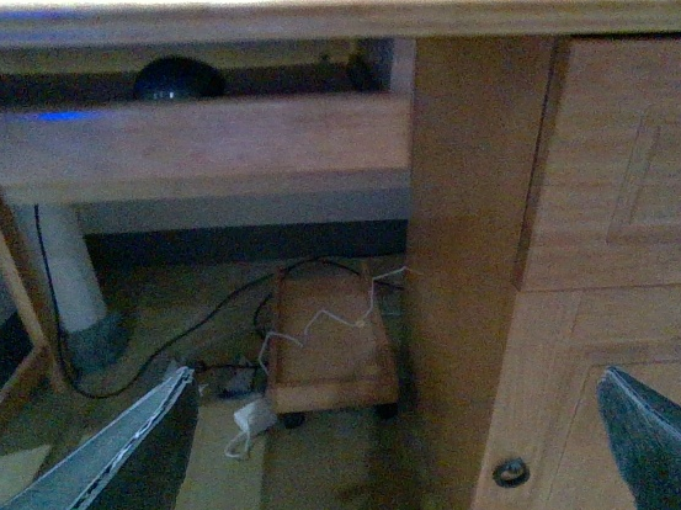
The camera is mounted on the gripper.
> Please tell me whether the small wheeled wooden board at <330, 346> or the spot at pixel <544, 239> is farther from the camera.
the small wheeled wooden board at <330, 346>
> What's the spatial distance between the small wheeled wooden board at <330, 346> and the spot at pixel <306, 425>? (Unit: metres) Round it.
about 0.18 m
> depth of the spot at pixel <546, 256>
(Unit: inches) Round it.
about 15 in
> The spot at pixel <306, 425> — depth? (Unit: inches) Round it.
about 39 in
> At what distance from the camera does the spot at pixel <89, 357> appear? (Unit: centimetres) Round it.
about 114 cm
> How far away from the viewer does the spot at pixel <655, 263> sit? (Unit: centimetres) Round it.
about 39 cm
